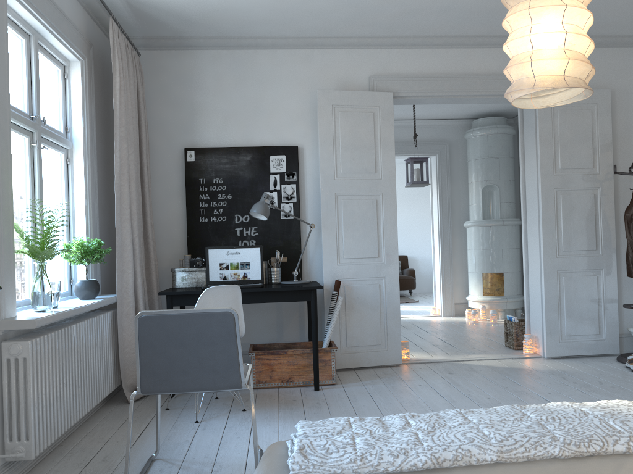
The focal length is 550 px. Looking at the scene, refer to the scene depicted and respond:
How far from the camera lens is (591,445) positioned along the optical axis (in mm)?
1165

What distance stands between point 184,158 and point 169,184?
0.25 meters

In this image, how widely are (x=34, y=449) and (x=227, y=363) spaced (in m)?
1.03

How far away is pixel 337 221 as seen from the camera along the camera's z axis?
4.57 meters

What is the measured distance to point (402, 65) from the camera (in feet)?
15.6

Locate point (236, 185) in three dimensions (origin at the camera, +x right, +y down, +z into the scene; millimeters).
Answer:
(-673, -518, 4606)

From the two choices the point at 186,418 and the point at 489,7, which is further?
the point at 489,7

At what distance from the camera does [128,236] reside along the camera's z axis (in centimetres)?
381

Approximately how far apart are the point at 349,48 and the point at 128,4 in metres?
1.82

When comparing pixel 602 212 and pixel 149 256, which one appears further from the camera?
pixel 602 212

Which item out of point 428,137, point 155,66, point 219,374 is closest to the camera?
point 219,374

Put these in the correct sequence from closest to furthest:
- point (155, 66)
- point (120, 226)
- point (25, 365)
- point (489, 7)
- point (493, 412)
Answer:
1. point (493, 412)
2. point (25, 365)
3. point (120, 226)
4. point (489, 7)
5. point (155, 66)

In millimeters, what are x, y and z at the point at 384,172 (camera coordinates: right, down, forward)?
(575, -635, 4660)

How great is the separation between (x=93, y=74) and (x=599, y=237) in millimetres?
4324

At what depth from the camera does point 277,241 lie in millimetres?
4625

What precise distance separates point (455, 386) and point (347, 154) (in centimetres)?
203

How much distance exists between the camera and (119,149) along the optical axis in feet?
12.2

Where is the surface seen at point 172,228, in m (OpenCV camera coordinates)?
(-1.22, -0.16, 4.62)

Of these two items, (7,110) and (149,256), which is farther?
(149,256)

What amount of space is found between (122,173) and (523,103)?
2670 mm

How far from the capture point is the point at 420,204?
11.9 meters

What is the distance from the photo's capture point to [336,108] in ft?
15.0

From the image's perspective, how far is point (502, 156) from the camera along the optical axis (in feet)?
24.1
